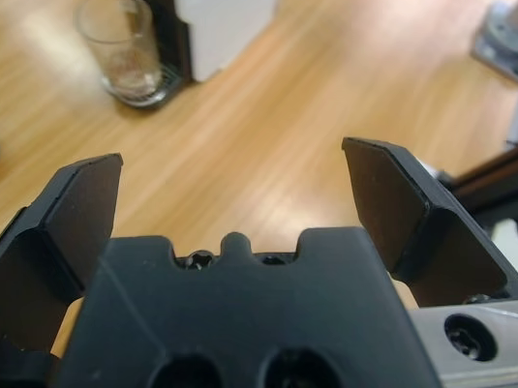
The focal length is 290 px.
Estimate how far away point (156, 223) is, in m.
0.310
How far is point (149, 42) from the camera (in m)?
0.293
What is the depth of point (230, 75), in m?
0.398
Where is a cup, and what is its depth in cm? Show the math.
Location: (114, 20)
Opposite edges: (95, 58), (153, 31)
Span in pixels = sqrt((153 - 95)**2 + (58 - 31)**2) = 64 px
True span ~ 6.4 cm
Distance = focal length * true span / span in pixels = 290 * 6.4 / 64 = 29.0 cm
